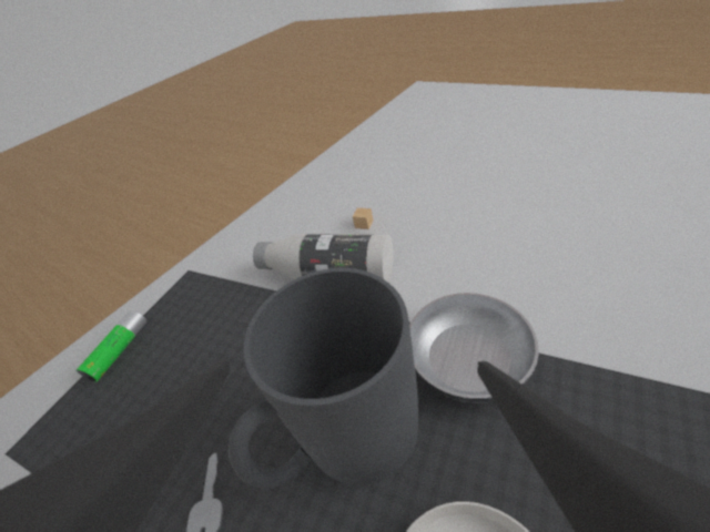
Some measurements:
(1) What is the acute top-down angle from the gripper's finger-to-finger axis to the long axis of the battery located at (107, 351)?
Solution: 72 deg
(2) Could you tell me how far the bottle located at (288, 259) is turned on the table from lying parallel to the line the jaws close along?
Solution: 14 deg
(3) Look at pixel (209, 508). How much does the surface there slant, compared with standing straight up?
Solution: 90 deg
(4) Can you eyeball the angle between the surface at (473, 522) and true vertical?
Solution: 90 deg
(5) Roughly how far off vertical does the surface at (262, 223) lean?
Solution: 90 deg
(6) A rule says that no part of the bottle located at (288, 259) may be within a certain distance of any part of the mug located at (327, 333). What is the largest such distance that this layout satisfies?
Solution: 8.6 cm
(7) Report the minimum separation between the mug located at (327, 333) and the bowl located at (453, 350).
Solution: 0.9 cm
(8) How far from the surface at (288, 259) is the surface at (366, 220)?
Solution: 11.2 cm
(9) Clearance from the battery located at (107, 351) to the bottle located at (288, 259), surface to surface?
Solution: 12.3 cm
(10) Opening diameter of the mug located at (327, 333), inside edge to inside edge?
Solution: 8.4 cm
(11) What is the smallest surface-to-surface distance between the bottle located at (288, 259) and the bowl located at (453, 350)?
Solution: 5.3 cm
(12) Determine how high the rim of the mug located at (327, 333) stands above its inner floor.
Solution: 11.1 cm
